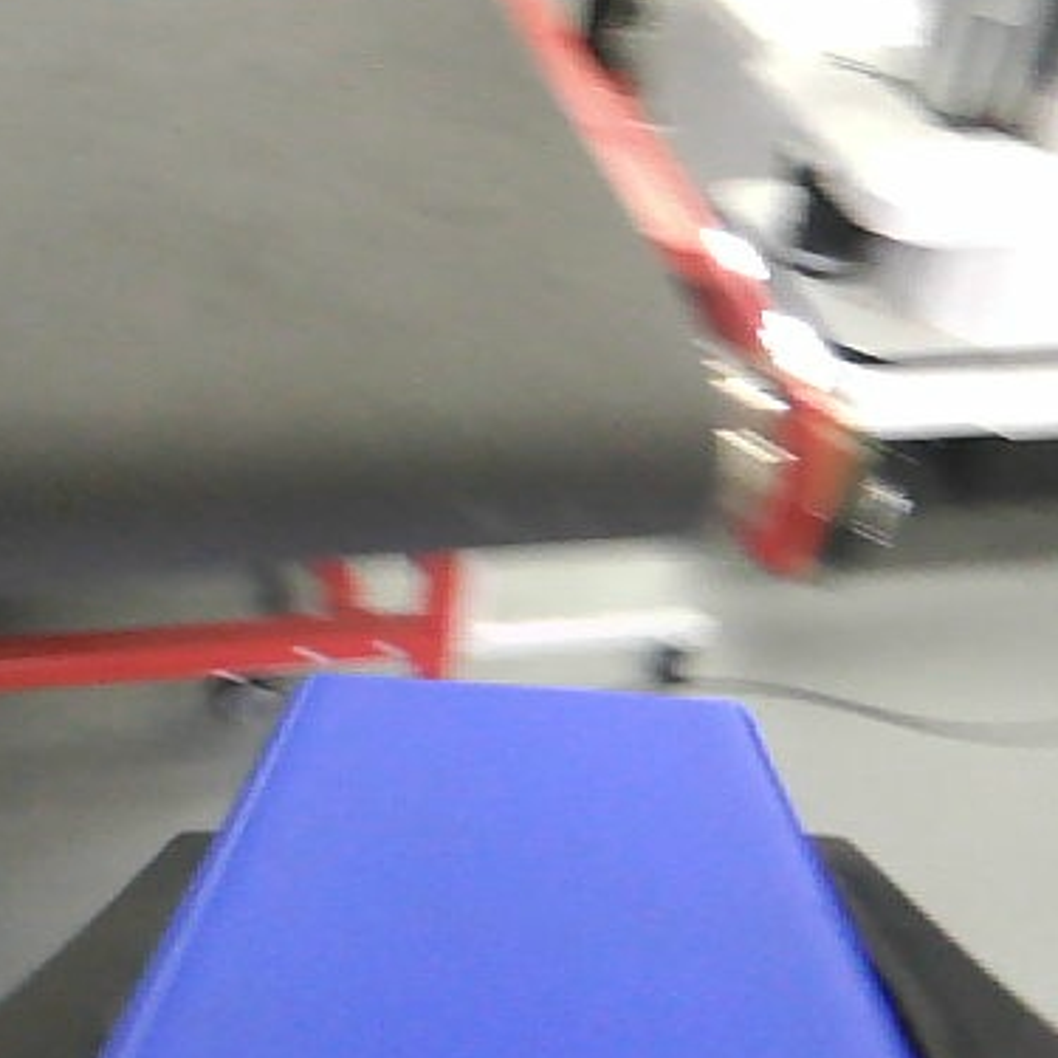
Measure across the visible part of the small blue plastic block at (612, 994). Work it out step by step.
Real size ≈ 4.7 cm
Endpoints: (139, 994), (878, 994)
Size in pixels = 878 − 139 = 739 px
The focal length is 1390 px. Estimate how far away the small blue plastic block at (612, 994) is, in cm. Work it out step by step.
Distance = focal length × real size / size in pixels = 1390 × 4.7 / 739 = 8.8 cm
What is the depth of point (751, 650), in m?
1.667
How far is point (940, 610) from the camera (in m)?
1.770
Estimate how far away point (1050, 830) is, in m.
1.496
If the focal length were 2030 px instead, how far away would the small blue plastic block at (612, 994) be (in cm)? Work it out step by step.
Distance = focal length × real size / size in pixels = 2030 × 4.7 / 739 = 12.9 cm
